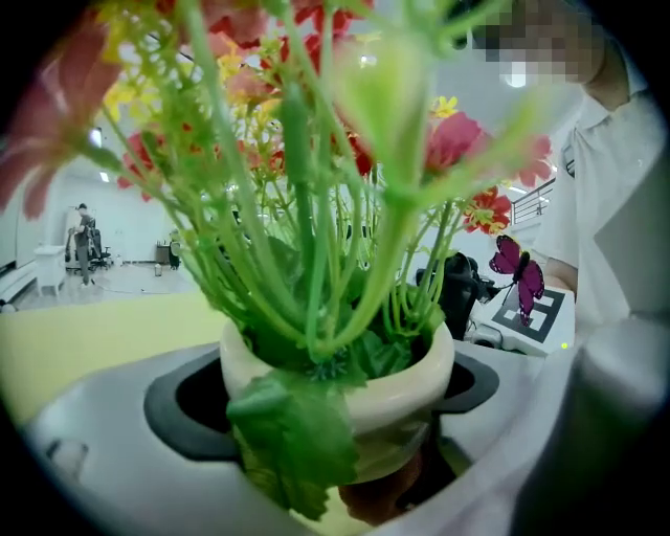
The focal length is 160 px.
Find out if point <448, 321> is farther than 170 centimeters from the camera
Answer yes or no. No
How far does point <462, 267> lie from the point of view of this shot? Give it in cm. It's about 87.2 centimeters away.
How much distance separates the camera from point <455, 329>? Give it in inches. The camera is 34.1 inches from point <455, 329>.
